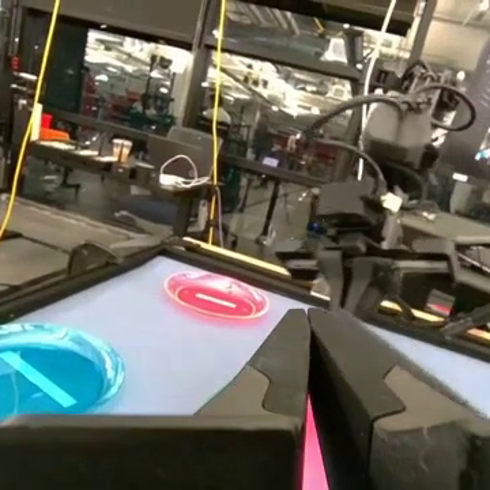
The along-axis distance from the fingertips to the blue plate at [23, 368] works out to 24.4 centimetres.
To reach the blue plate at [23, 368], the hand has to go left.
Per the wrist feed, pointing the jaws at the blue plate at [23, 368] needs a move down.
